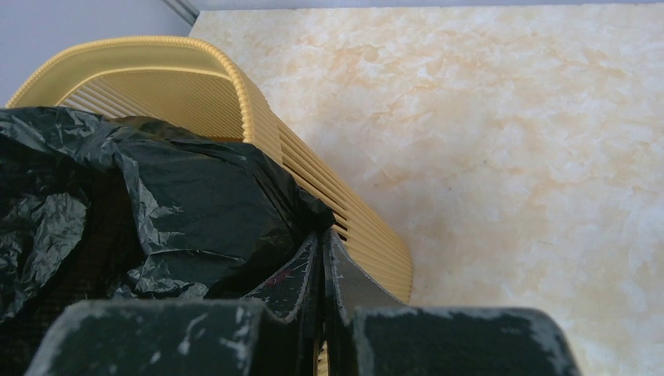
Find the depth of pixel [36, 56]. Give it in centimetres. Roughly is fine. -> Roughly 59 centimetres from the viewpoint.
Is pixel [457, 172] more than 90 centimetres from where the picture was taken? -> no
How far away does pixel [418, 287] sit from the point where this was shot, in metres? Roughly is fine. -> Maybe 0.36 metres.
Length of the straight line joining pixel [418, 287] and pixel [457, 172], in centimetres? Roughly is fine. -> I'd say 13 centimetres.
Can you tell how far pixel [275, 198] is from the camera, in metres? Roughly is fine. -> Roughly 0.14 metres from the viewpoint.
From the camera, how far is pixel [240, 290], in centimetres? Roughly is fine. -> Maybe 12 centimetres.
